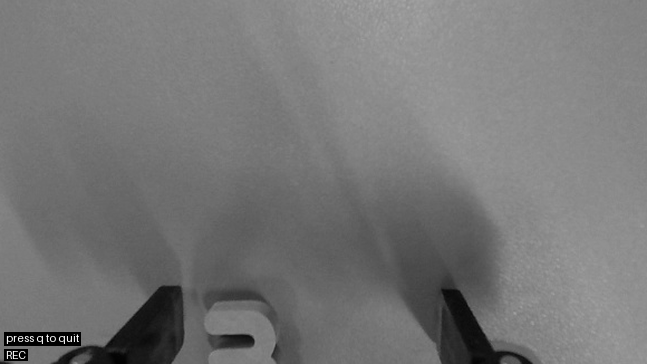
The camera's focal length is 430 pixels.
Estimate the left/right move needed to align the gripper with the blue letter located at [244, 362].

left 0.02 metres

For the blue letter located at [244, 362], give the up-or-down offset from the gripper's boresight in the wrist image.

down 0.01 metres

